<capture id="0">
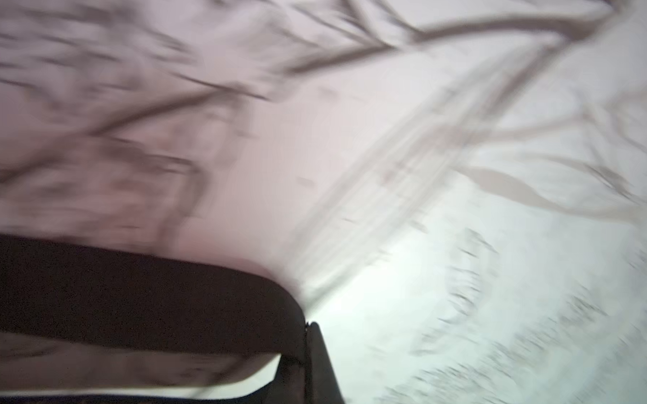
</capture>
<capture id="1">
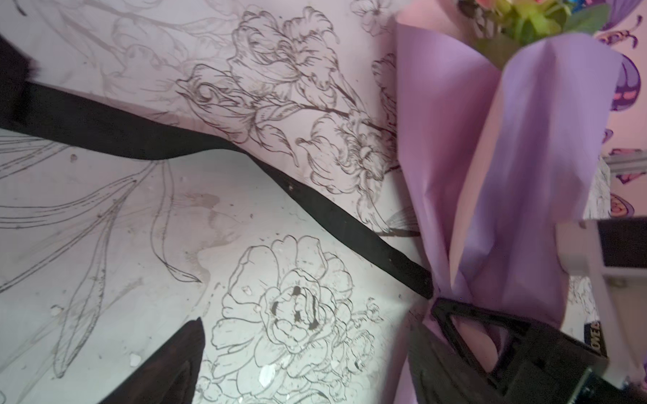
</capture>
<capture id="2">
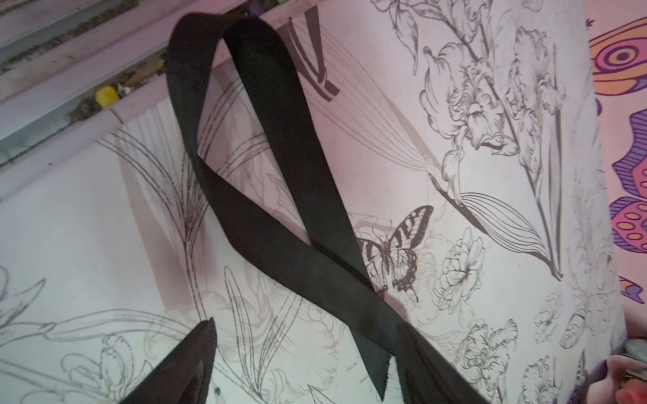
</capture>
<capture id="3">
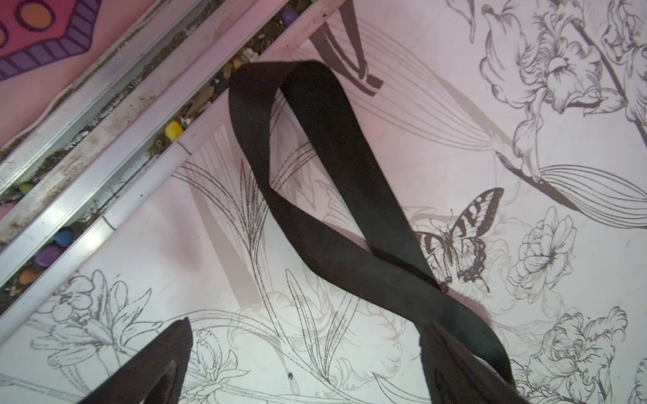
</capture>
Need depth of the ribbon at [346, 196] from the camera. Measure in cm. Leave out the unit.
12.9
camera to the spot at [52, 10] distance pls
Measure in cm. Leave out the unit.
8.6
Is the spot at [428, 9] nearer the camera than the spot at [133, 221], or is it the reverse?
spot at [133, 221]
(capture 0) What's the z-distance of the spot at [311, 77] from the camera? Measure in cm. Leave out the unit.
8.4
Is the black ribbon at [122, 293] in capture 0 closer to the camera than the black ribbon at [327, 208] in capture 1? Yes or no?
yes
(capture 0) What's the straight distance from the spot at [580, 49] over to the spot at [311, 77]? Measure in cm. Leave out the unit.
13.5
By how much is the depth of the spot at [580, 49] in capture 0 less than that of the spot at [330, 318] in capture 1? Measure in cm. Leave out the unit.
6.8
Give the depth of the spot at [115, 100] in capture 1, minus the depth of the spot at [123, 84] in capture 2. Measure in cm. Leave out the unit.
2.5
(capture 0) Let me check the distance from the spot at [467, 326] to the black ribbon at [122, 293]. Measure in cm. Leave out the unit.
16.2
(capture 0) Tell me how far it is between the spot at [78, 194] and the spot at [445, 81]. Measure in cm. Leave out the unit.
13.6
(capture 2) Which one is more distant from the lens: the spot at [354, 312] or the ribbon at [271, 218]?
spot at [354, 312]
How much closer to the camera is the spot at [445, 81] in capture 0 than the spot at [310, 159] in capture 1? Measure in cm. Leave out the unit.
8.8
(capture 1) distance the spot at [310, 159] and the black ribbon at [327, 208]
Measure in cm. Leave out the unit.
3.9
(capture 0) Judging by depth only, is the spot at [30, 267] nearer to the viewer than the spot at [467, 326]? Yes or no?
yes
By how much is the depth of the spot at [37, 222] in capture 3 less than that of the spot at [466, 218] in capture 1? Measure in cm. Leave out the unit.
8.1
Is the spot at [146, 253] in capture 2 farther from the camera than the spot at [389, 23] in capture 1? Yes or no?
no
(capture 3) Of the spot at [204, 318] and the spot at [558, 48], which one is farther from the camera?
spot at [558, 48]
